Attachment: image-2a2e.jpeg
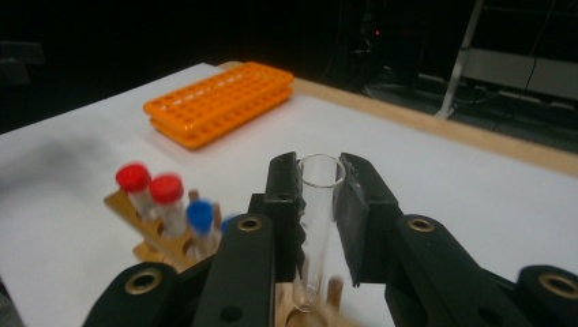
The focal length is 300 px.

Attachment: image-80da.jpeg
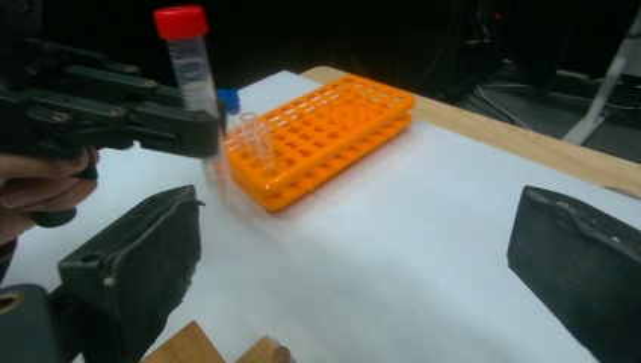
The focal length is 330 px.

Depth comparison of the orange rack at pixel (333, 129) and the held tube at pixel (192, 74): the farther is the orange rack.
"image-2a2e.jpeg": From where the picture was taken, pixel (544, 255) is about 11.3 inches away.
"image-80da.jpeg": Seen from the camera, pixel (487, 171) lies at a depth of 14.5 inches.
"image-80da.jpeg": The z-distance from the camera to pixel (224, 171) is 7.5 inches.
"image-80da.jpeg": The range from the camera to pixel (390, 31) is 58.4 inches.
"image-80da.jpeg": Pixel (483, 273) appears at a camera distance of 10.8 inches.
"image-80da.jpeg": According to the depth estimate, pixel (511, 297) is 10.1 inches from the camera.
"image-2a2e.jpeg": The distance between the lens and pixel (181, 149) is 17.8 inches.
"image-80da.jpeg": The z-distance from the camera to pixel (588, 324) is 2.7 inches.
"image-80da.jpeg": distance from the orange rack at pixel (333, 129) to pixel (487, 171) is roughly 7.1 inches
